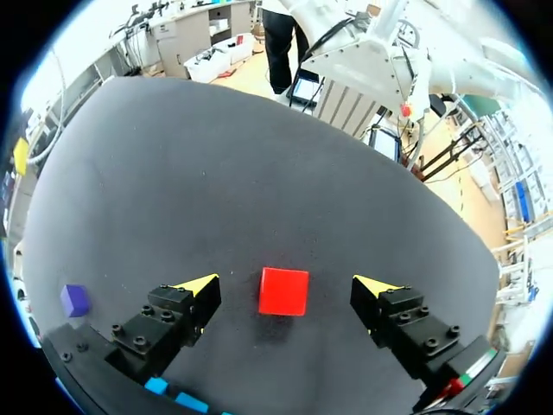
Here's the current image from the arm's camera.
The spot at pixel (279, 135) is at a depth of 0.184 m.
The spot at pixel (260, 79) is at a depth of 1.337 m.
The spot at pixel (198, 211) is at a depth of 0.148 m.
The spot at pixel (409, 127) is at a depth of 1.490 m.
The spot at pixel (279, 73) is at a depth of 0.918 m.
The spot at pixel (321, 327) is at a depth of 0.131 m.
